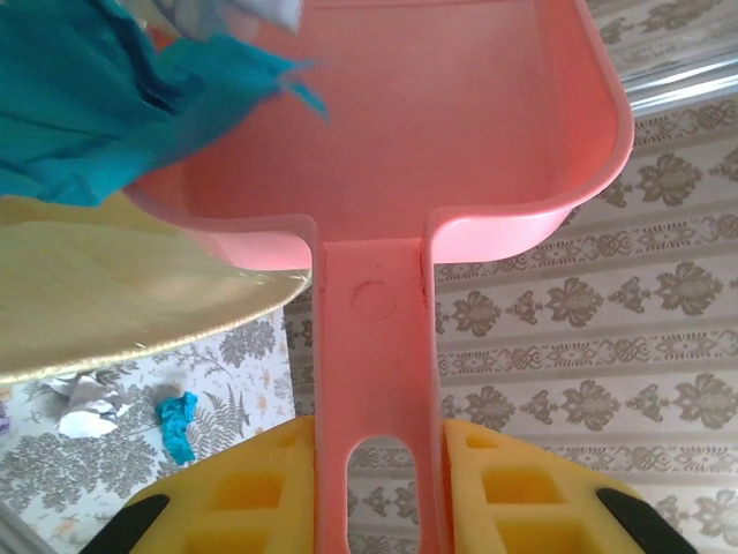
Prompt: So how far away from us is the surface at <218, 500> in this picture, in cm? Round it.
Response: 7

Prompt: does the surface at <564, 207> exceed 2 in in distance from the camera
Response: Yep.

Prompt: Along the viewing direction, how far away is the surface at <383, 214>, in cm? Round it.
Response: 14

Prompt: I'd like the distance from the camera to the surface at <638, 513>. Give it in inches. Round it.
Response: 2

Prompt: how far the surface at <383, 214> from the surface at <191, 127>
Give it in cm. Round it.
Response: 7

